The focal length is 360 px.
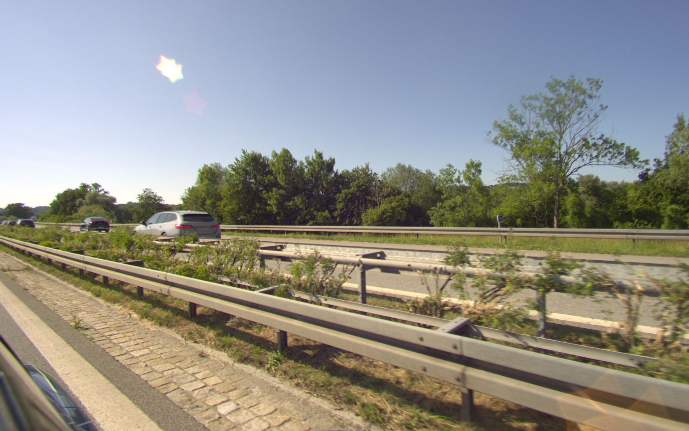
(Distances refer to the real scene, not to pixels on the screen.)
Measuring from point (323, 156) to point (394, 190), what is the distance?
11.8 metres

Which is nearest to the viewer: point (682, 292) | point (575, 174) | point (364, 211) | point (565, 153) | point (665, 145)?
point (682, 292)

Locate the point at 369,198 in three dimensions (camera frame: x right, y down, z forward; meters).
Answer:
(4.14, -2.12, 49.85)

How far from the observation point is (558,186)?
112 feet

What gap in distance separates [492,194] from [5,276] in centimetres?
3335

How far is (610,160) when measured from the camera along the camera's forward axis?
102 ft

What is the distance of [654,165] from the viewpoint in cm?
3317

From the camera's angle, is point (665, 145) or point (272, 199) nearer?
point (665, 145)

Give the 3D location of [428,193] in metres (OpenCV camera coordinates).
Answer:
(13.18, -3.03, 52.84)

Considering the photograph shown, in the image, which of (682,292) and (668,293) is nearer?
(682,292)

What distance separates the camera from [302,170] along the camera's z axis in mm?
53234

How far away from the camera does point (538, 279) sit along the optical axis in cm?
280

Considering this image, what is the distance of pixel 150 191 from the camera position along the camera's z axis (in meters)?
68.5

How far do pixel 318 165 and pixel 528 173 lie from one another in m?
28.7

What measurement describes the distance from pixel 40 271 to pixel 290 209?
43.1 meters

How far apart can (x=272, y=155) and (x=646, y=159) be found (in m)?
42.8

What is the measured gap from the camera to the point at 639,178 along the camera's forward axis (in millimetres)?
31753

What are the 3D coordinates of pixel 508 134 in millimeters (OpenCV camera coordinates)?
(15738, -7145, 33237)

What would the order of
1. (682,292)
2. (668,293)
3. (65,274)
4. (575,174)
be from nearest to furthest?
(682,292), (668,293), (65,274), (575,174)

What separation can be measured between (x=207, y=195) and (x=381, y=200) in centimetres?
2785

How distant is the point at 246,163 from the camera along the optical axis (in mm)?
54161

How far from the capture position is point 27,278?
980 centimetres
